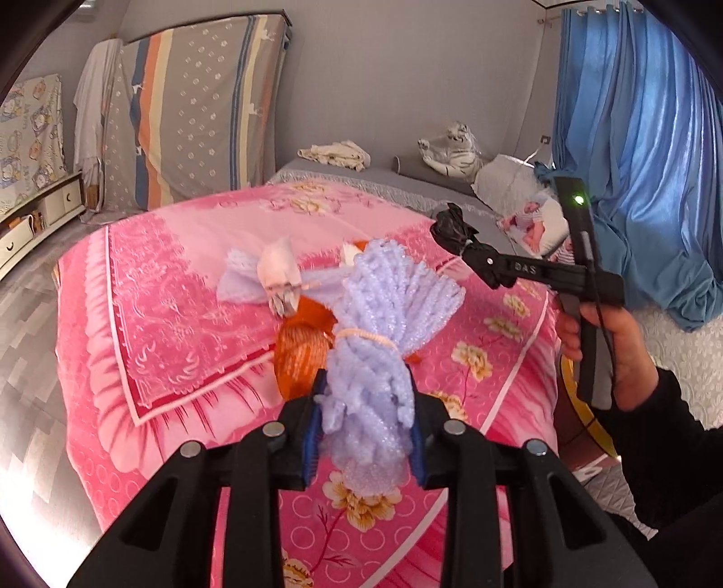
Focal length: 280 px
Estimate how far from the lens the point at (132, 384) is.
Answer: About 0.16m.
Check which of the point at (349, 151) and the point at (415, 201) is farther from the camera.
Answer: The point at (349, 151).
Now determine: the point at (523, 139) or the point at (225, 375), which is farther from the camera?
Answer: The point at (523, 139).
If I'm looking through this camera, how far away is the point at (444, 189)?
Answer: About 1.93m.
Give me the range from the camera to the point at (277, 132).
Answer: About 1.96m.
